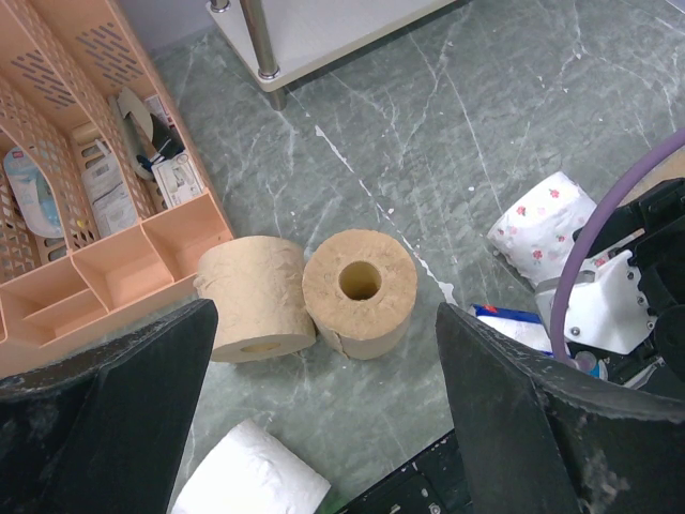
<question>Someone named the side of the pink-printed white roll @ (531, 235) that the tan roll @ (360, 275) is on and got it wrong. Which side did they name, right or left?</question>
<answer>right</answer>
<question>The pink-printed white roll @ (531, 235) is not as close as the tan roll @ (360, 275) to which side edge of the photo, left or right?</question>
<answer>left</answer>
